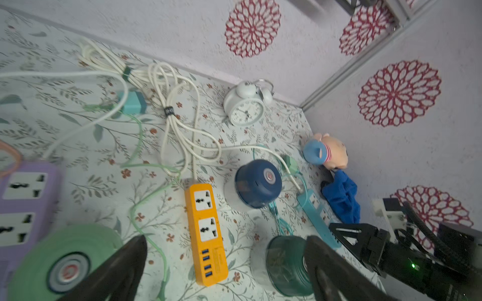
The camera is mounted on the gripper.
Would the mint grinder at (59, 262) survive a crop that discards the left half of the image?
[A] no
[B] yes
[A]
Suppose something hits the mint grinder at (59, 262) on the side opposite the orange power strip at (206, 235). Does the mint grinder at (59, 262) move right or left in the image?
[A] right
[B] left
[A]
